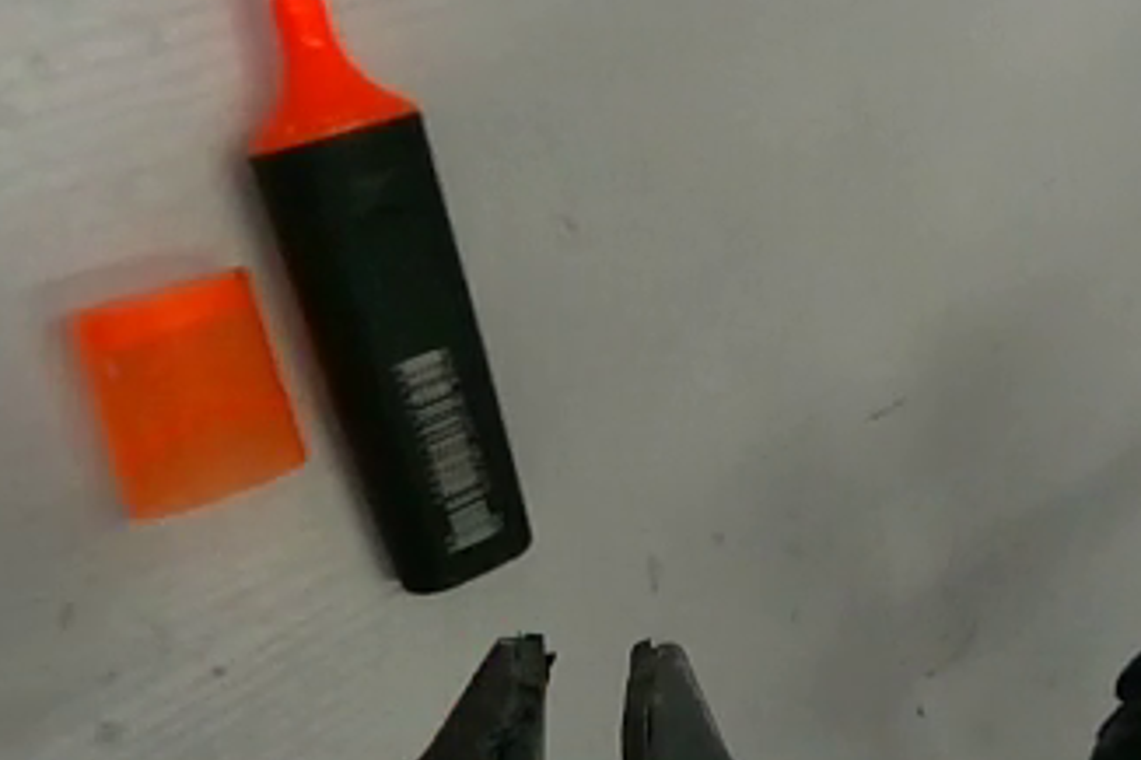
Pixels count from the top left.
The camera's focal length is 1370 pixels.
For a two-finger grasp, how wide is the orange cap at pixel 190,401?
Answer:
~0.025 metres
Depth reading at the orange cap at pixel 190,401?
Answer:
~0.194 metres
